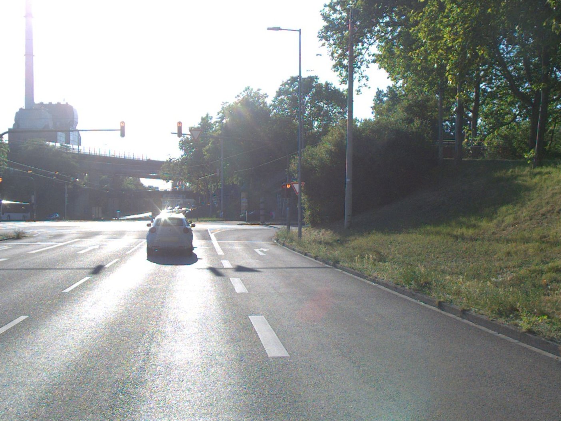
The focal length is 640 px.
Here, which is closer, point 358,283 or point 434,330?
point 434,330

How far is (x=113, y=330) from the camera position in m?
8.52

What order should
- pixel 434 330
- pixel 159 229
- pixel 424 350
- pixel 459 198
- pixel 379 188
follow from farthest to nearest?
pixel 379 188 → pixel 459 198 → pixel 159 229 → pixel 434 330 → pixel 424 350

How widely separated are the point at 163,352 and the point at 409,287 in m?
7.75

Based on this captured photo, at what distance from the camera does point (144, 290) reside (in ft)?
42.8

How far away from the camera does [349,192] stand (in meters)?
33.8

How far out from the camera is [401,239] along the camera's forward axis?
24.5 metres

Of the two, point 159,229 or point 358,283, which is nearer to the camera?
point 358,283

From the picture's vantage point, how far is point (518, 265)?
15.0 meters

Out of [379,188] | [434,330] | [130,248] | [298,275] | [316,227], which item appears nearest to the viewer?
[434,330]

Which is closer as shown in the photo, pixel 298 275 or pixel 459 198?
pixel 298 275

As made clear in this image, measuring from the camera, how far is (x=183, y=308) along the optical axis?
10616 millimetres

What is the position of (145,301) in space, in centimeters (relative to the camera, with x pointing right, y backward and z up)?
(-239, -1137, -154)

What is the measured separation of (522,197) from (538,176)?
2640mm

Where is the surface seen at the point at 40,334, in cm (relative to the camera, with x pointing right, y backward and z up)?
(-305, -814, -151)

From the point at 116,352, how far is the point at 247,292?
5783 millimetres

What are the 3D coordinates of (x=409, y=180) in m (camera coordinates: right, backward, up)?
(7.68, -38.44, 1.72)

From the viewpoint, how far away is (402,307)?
11.3m

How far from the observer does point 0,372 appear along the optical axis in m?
6.01

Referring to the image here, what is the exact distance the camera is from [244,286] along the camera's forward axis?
1411cm

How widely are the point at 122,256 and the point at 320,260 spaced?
22.8 ft

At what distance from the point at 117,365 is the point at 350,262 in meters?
13.8

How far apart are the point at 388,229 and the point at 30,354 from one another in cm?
2304
